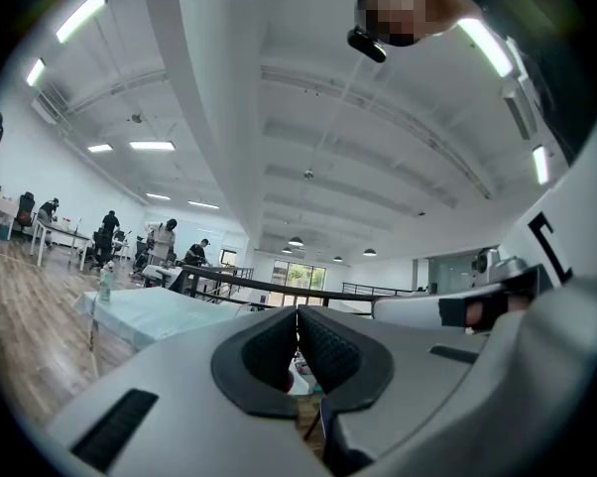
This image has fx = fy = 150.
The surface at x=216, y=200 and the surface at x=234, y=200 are 3.59 meters apart.
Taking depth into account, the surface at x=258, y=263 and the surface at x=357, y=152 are 5.76 meters apart.
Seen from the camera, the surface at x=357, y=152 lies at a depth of 2.79 meters.
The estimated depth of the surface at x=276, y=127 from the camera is 2.47 meters.
